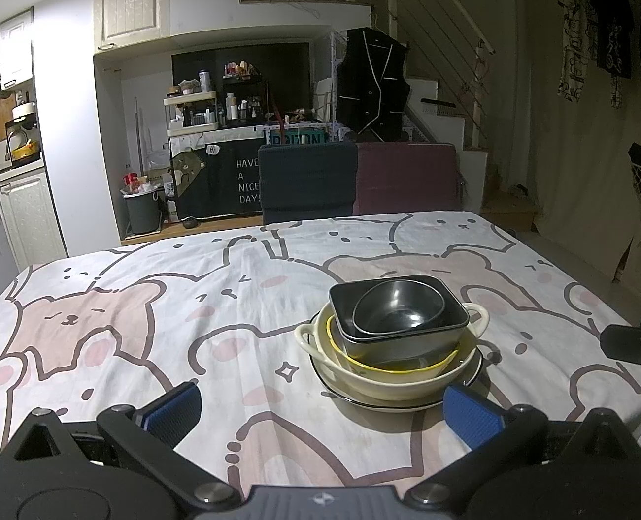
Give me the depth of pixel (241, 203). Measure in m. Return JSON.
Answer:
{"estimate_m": 2.36}
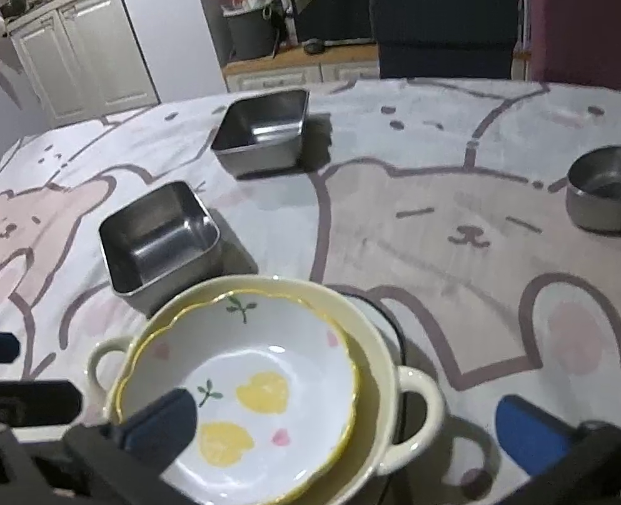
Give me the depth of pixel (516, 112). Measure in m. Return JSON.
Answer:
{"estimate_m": 0.52}
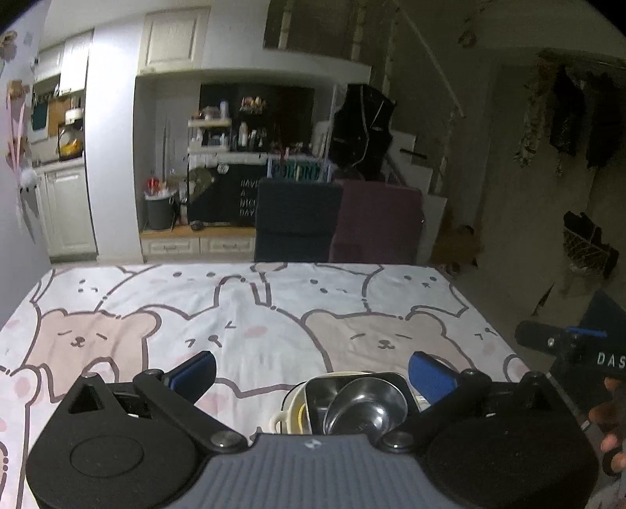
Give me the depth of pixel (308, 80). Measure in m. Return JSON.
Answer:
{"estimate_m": 1.83}
